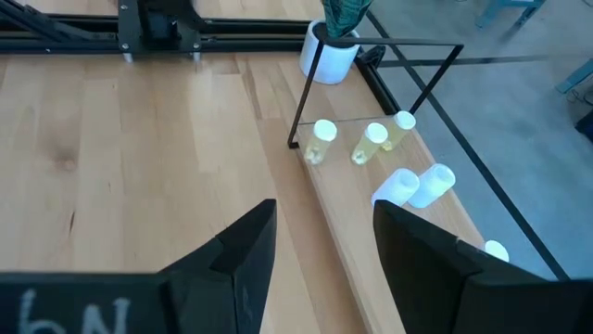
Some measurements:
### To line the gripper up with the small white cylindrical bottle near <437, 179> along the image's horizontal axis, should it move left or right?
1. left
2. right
2. right

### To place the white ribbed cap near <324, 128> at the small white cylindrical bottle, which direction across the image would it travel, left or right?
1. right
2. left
1. right

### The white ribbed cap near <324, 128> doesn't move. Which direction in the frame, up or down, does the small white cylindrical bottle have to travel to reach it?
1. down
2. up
2. up

